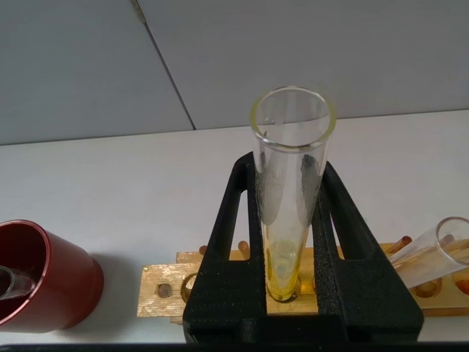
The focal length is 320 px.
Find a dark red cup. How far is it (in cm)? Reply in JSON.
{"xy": [62, 279], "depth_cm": 24.6}
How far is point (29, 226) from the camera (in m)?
0.257
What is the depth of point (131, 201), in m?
0.363
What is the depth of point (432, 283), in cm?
20.1
